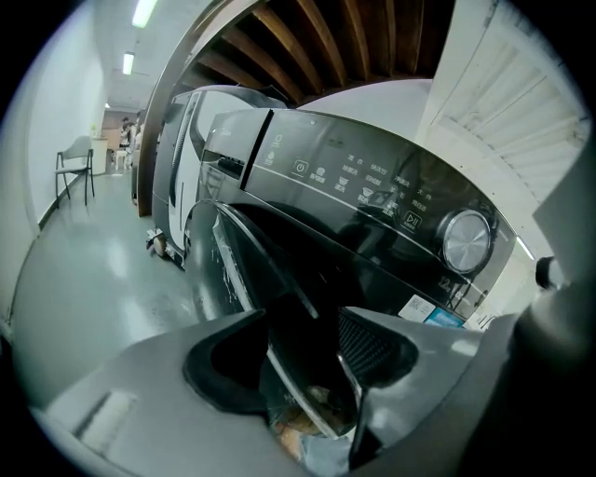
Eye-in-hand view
(1) Range to the surface at <425, 190>?
Solution: 4.1 inches
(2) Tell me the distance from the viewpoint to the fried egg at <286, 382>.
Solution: fried egg not visible
(3) Is distance camera to the surface at <188, 303> smaller than 10 inches? (Y/N)
Solution: N
